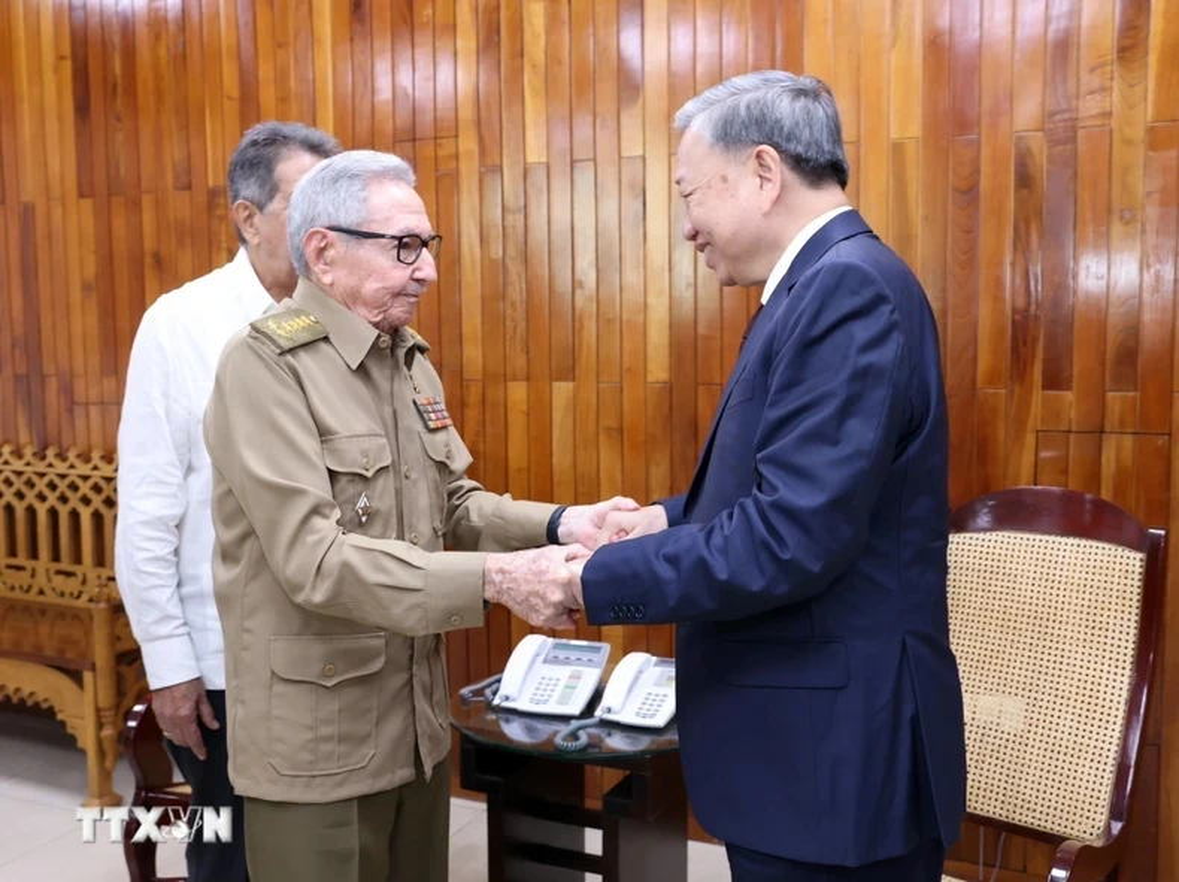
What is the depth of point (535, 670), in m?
2.672
